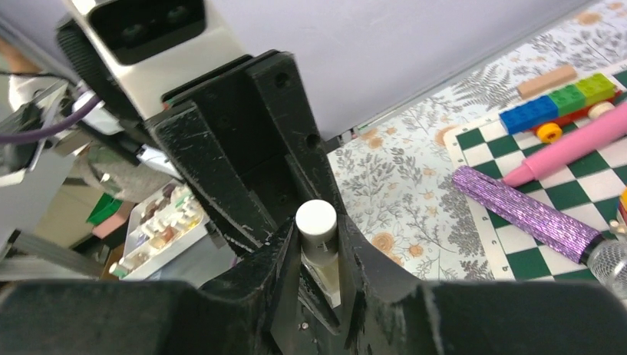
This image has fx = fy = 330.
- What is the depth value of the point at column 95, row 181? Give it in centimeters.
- 92.5 centimeters
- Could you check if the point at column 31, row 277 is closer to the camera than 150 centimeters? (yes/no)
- no
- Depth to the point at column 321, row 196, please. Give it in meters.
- 0.160 meters
